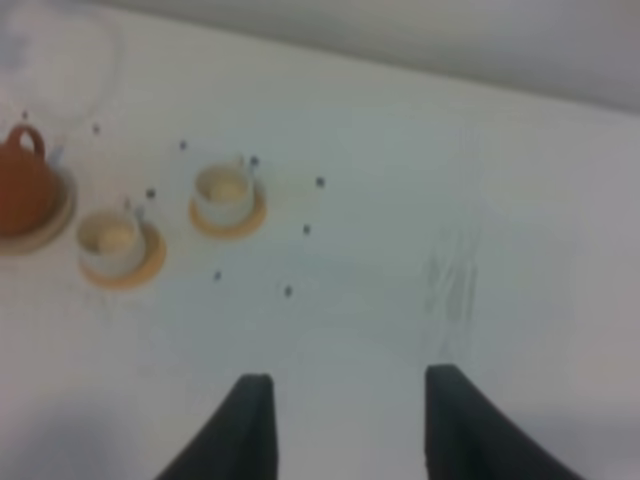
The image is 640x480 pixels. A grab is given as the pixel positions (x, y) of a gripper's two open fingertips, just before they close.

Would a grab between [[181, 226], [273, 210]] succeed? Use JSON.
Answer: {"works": true}

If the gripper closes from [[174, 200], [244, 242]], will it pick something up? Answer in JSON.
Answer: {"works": true}

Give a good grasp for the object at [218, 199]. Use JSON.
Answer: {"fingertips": [[183, 208], [265, 199]]}

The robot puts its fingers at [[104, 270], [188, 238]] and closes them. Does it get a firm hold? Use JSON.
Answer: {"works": false, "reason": "finger_hits_object"}

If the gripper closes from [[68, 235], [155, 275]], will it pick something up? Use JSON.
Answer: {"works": true}

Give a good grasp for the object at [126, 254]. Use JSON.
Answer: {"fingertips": [[70, 267], [157, 235]]}

